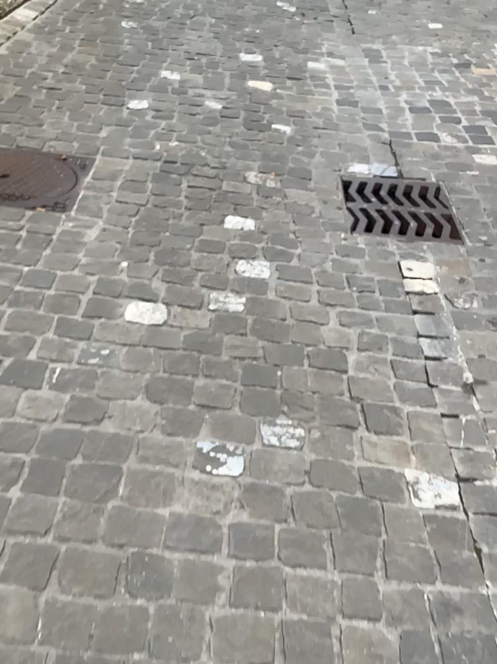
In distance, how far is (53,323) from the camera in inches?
92.4

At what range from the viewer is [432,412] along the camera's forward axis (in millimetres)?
2230

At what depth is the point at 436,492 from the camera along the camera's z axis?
6.52 ft

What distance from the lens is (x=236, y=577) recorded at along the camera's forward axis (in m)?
1.72

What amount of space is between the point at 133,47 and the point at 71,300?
249 cm

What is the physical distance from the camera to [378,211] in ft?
10.4

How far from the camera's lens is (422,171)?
353cm

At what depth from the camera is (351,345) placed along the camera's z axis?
2431mm

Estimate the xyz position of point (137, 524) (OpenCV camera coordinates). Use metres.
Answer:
(-0.20, 0.35, 1.80)

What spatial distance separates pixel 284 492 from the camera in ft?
6.31

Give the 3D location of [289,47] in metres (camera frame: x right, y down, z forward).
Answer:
(0.21, -1.46, 4.80)

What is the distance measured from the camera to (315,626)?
1.65 metres

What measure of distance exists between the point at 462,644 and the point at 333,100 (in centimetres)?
290

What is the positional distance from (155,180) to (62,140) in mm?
484

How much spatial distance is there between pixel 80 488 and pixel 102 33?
342 cm

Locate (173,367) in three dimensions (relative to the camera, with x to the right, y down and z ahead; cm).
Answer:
(-17, 8, 225)

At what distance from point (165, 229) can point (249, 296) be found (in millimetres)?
445
